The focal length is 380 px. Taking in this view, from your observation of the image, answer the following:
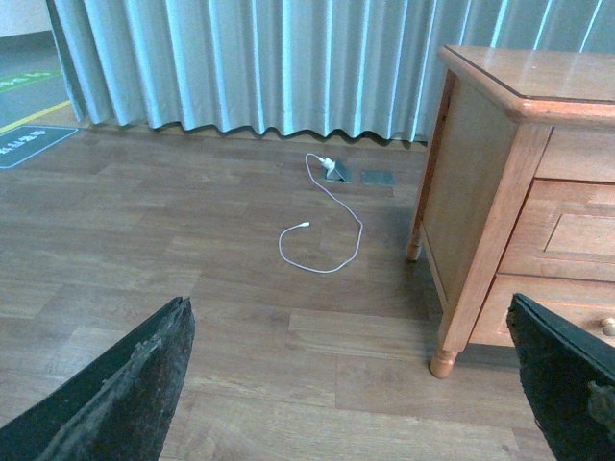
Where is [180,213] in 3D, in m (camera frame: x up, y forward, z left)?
(0.070, 1.185, 0.395)

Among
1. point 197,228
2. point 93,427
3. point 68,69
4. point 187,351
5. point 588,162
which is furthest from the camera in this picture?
point 68,69

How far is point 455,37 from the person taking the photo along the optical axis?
147.5 centimetres

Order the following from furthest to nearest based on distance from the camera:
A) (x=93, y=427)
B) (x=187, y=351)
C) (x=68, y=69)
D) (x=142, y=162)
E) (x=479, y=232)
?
1. (x=68, y=69)
2. (x=142, y=162)
3. (x=479, y=232)
4. (x=187, y=351)
5. (x=93, y=427)

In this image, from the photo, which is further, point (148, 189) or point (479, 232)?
point (148, 189)

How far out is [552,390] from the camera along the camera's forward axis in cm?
8.2

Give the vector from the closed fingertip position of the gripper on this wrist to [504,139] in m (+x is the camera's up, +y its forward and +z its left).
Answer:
(0.138, 0.358, -0.228)

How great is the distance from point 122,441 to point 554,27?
5.973ft

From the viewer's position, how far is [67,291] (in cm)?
88.8

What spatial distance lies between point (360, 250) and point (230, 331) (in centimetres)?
43.2

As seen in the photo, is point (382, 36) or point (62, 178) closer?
point (62, 178)

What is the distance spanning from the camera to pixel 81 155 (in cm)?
154.6

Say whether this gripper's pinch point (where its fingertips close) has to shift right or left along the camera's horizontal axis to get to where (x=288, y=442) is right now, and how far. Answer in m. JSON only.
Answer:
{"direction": "left", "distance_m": 0.039}

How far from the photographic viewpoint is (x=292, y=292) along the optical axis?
2.986 feet

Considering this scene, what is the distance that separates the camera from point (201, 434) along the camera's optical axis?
61.5 centimetres

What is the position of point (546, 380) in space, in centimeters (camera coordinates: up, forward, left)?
(-3.2, 8.3, -5.2)

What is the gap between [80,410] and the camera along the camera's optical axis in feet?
0.205

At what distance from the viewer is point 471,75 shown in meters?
0.540

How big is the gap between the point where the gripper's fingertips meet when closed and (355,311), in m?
0.782

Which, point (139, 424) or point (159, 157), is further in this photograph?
point (159, 157)

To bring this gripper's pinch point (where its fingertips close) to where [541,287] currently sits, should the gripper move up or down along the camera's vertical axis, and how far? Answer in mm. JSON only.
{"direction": "down", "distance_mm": 53}

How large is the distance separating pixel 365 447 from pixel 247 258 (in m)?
0.550

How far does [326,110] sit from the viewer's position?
5.498 feet

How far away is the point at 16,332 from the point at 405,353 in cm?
79.7

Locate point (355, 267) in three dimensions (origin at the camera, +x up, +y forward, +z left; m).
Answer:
(-0.081, 0.997, -0.123)

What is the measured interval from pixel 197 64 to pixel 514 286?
1525mm

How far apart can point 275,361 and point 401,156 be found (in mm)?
1176
